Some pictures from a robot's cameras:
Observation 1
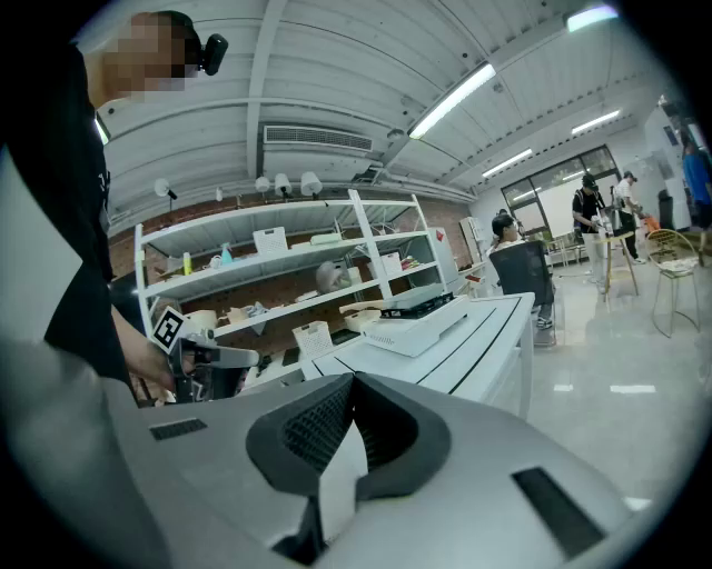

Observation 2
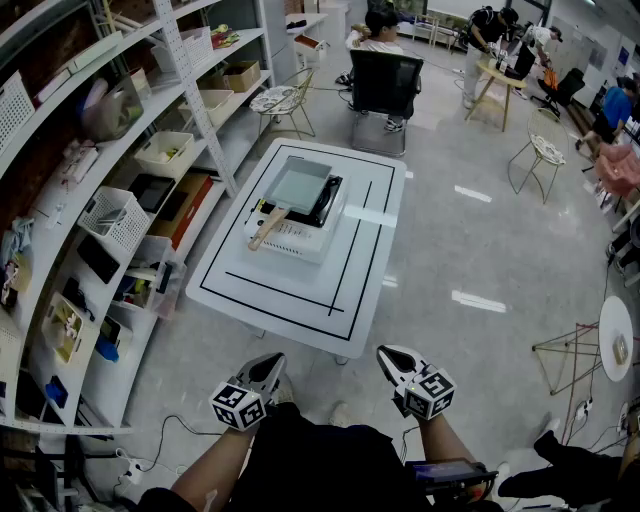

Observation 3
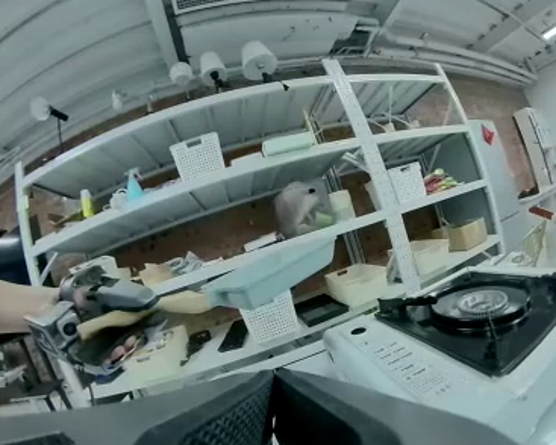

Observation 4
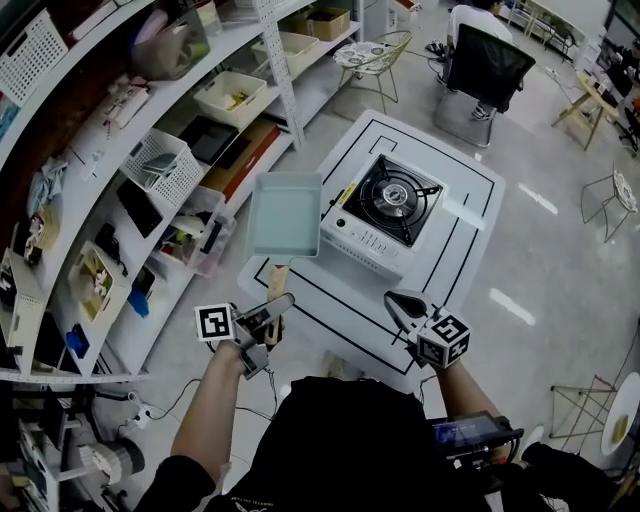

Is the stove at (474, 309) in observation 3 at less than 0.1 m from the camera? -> No
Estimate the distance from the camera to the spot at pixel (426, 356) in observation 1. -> The spot at pixel (426, 356) in observation 1 appears at a camera distance of 0.41 m.
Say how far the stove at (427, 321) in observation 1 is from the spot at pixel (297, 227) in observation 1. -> The vector from the stove at (427, 321) in observation 1 to the spot at pixel (297, 227) in observation 1 has a length of 1.79 m.
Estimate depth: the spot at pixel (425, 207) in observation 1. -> The camera sees the spot at pixel (425, 207) in observation 1 at a depth of 3.51 m.
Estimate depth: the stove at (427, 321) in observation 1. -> The estimated depth of the stove at (427, 321) in observation 1 from the camera is 0.44 m.
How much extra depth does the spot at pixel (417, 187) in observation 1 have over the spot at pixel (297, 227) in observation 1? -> From the viewpoint, the spot at pixel (417, 187) in observation 1 is farther than the spot at pixel (297, 227) in observation 1 by approximately 1.19 m.
